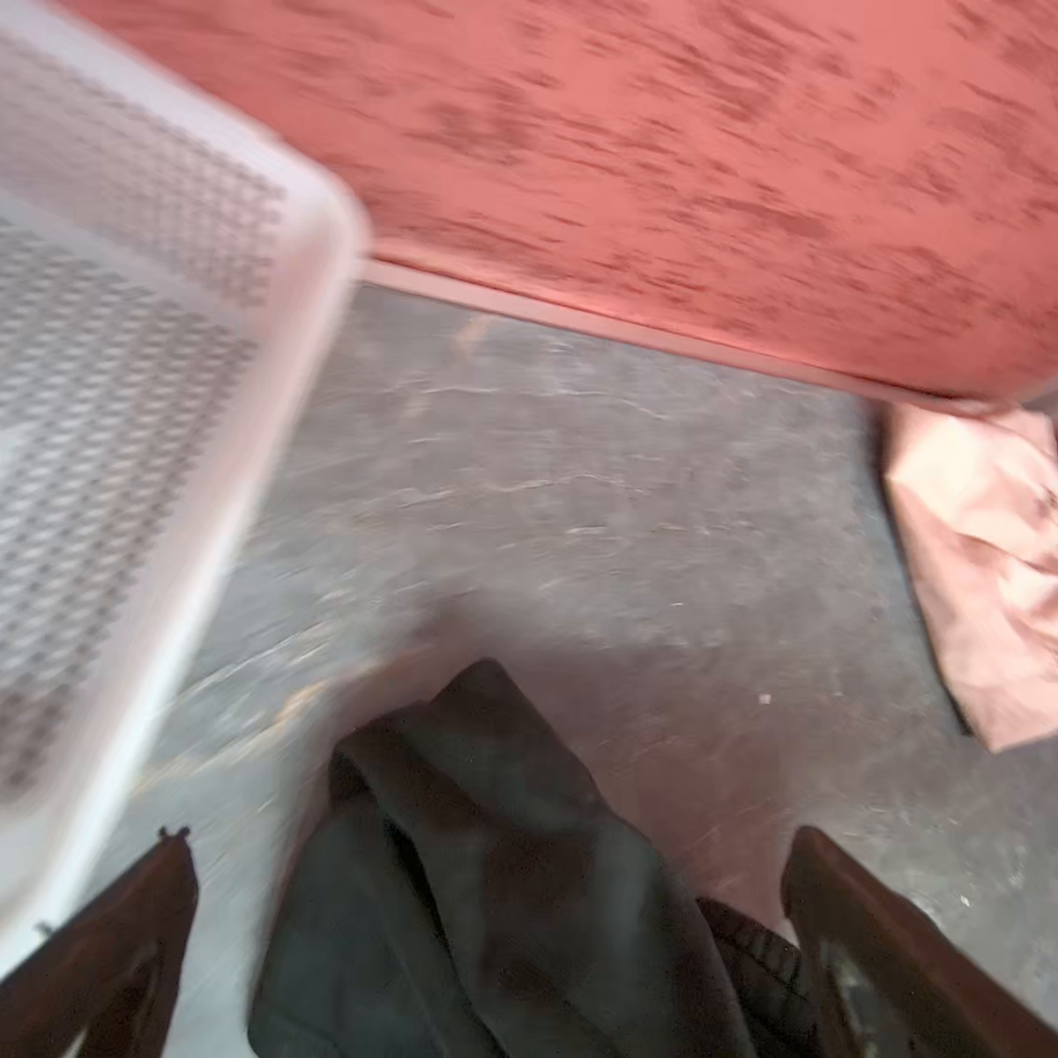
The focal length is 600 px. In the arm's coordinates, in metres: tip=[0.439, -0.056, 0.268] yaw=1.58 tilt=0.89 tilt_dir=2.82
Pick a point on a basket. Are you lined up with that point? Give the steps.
Basket: at (5, 273)
Spot straight below the gripper: (301, 797)
Offset right in the picture ~ -0.186 m
Offset up in the picture ~ 0.256 m
Picture right, in the arm's axes = (cos(yaw), sin(yaw)) = (cos(1.58), sin(1.58)) = (-0.009, 1.000)
Picture up, in the arm's axes = (-sin(yaw), cos(yaw)) = (-1.000, -0.009)
Move = offset right * picture right + offset up * picture up = -0.186 * (-0.009, 1.000) + 0.256 * (-1.000, -0.009) = (-0.254, -0.188) m
Goal = tip + move = (0.439, -0.056) + (-0.254, -0.188) = (0.185, -0.244) m
Length of the move = sqrt((-0.254)**2 + (-0.188)**2) = 0.316 m
Lined up (within 0.02 m)? 0.316 >= 0.02, so no
